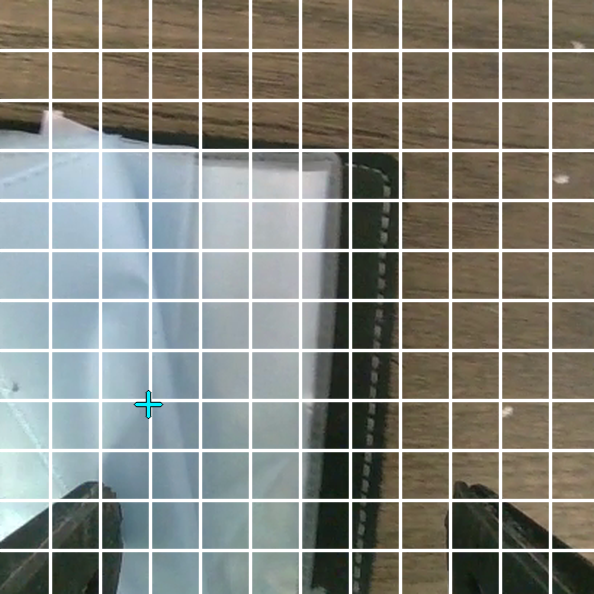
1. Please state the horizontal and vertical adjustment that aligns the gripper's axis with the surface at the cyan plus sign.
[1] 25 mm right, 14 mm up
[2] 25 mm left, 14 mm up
2
